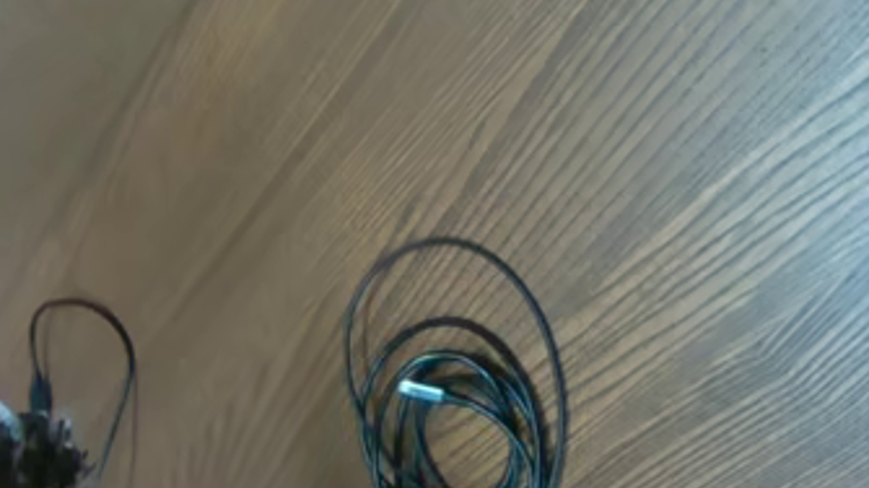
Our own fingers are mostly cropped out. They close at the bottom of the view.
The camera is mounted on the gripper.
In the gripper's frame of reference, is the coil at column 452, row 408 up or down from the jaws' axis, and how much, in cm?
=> You'd move 28.7 centimetres down.
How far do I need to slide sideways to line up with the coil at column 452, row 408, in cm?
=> Maybe 3.2 centimetres left.
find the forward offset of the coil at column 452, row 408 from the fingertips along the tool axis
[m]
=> 0.338 metres forward.
